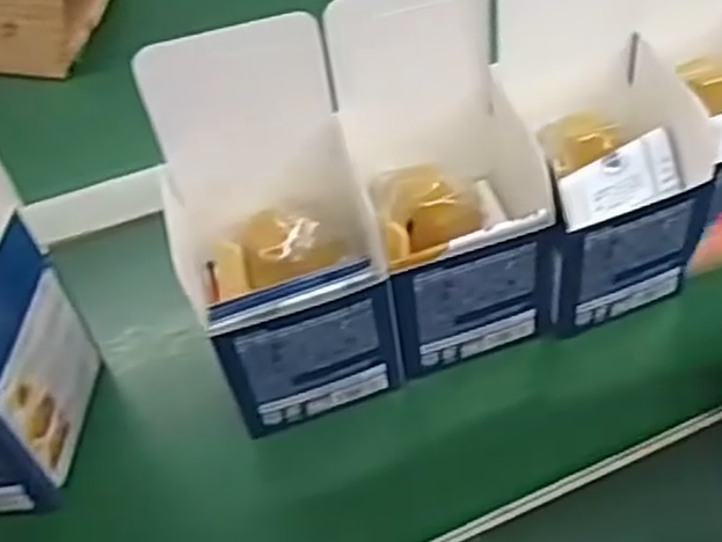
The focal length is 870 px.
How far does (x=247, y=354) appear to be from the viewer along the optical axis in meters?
0.406

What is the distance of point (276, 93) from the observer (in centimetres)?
43.7

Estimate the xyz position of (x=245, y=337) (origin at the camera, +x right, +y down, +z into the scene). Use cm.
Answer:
(-4.9, 2.8, 40.0)

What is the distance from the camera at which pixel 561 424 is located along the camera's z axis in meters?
0.476

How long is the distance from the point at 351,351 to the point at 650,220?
16.0cm

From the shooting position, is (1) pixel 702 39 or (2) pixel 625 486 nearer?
(2) pixel 625 486

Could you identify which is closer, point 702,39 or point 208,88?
point 208,88

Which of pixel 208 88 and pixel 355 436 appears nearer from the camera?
pixel 208 88

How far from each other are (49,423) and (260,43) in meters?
0.202

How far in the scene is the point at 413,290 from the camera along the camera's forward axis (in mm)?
411

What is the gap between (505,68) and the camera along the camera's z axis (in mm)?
420

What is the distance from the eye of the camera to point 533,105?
437 mm

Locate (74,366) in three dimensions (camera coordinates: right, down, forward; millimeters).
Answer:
(-138, 44, 460)

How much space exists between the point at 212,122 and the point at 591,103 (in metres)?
0.198

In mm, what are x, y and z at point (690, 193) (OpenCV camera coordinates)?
(166, -38, 420)

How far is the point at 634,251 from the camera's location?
0.426m

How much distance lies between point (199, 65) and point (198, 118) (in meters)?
0.026

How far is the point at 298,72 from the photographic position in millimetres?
438

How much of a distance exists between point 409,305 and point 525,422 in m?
0.111

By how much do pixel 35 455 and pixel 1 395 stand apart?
41 millimetres

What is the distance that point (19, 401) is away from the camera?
1.342 feet
